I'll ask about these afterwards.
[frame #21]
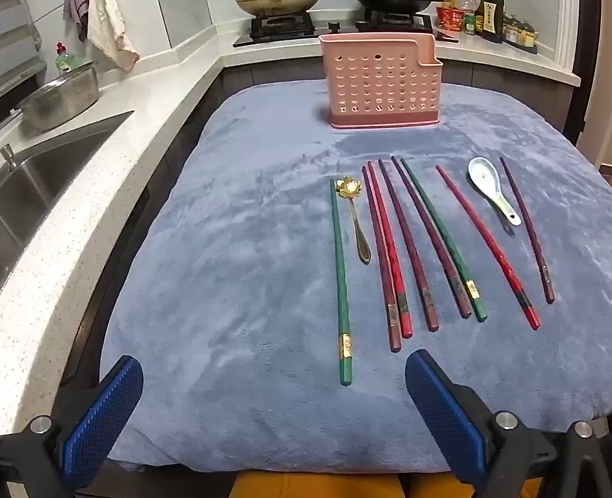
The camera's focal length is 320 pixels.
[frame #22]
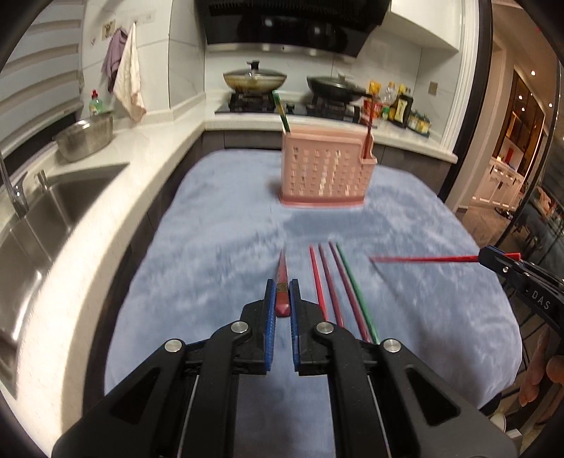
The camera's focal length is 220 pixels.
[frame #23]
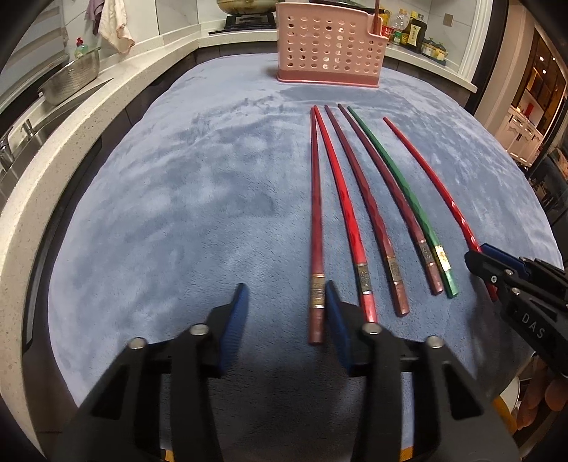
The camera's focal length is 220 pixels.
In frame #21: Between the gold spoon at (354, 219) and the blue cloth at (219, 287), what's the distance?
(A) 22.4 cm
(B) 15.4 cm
(B)

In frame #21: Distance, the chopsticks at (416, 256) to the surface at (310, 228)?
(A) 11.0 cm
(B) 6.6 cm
(A)

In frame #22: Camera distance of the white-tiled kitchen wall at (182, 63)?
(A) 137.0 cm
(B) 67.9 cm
(B)

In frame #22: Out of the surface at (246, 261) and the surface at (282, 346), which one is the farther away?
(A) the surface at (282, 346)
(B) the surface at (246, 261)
(B)

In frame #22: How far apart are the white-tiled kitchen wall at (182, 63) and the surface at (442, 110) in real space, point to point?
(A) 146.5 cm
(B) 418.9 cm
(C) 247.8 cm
(A)

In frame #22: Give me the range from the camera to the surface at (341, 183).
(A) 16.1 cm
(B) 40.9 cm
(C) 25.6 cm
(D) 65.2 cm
(B)

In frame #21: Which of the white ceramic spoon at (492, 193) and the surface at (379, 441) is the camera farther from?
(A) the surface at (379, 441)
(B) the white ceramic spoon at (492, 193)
(B)

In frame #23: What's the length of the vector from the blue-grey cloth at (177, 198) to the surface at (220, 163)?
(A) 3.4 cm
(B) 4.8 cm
(B)

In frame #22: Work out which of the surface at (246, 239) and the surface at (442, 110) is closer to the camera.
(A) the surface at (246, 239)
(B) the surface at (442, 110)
(A)

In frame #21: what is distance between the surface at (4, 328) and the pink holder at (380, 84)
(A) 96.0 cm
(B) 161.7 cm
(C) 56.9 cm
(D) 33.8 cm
(C)

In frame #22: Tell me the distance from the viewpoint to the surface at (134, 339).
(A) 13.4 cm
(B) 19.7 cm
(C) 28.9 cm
(B)

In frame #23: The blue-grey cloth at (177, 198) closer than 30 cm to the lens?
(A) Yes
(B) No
(A)

